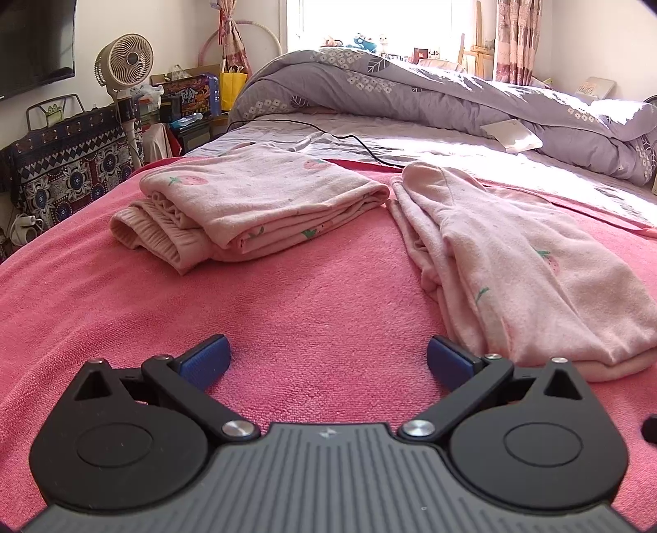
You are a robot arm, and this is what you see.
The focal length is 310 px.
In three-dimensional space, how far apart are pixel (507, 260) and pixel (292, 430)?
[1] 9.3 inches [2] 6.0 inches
2
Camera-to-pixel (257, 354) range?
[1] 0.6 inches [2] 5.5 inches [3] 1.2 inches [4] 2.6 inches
2
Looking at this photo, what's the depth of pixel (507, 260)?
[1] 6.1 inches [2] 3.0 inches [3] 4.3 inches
1
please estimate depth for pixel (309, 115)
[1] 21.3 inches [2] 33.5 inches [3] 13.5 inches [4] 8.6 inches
2
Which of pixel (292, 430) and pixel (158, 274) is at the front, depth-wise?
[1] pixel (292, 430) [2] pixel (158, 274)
1
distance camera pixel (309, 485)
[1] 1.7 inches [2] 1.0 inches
1
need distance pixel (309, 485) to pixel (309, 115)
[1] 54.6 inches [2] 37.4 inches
2
